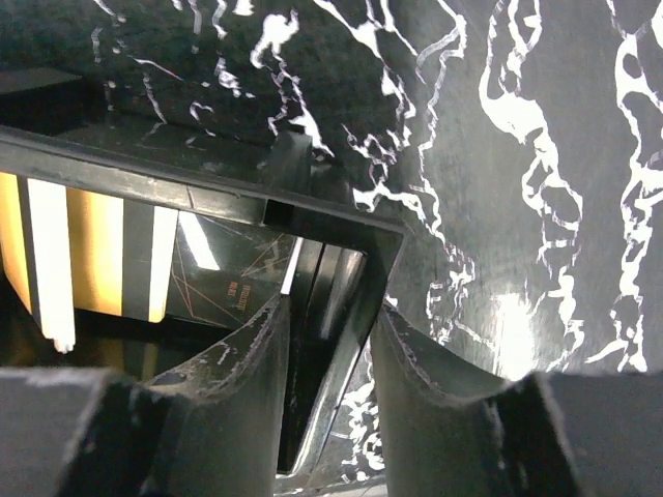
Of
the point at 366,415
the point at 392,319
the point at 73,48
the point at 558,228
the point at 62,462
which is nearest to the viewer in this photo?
the point at 62,462

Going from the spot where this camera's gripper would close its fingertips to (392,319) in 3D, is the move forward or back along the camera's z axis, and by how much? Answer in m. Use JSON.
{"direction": "back", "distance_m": 0.034}

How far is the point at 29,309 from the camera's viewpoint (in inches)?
6.38

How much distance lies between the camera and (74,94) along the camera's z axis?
0.498 feet

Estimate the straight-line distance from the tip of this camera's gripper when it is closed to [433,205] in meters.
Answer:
0.075

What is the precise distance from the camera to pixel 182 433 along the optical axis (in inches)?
1.90

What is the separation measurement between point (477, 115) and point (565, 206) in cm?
6.6

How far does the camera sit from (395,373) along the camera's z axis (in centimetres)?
8.0

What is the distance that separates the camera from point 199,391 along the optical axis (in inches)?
2.57

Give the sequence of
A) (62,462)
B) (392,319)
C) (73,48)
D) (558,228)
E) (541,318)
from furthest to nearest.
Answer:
(541,318) > (558,228) > (73,48) > (392,319) > (62,462)

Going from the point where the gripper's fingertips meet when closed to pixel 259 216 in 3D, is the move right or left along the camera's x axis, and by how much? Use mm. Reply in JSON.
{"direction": "left", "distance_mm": 17}

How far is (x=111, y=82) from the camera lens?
158mm

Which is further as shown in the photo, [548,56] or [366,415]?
[366,415]

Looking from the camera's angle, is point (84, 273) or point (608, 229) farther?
point (608, 229)

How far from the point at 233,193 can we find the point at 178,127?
0.289 ft

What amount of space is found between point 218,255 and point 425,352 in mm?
124

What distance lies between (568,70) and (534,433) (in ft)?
0.580

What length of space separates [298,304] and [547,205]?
0.133 meters

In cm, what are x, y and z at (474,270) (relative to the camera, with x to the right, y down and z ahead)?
(7.2, 0.9, 20.9)

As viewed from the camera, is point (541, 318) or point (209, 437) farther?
point (541, 318)

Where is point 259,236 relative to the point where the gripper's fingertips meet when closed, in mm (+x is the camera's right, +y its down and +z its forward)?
(-33, -27, 36)

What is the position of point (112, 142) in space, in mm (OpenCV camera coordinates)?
(-73, -36, 132)

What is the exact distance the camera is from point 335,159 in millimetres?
178

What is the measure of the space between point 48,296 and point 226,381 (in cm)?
12.4

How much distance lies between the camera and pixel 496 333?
9.06 inches

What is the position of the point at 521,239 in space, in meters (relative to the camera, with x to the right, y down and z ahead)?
(0.093, -0.007, 0.201)

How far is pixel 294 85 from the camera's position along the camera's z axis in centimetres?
16.2
